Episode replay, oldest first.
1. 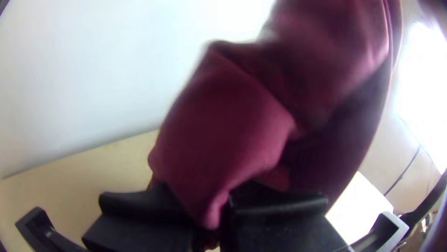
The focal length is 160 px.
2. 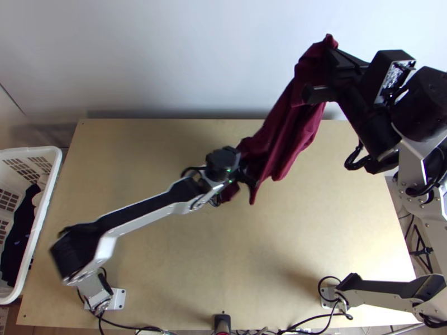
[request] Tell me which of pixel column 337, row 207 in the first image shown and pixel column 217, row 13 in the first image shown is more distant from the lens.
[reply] pixel column 217, row 13 in the first image shown
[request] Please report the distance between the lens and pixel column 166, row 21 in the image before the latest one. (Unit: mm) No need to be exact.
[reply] 372 mm
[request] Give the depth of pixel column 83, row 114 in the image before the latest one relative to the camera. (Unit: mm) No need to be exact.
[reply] 362 mm
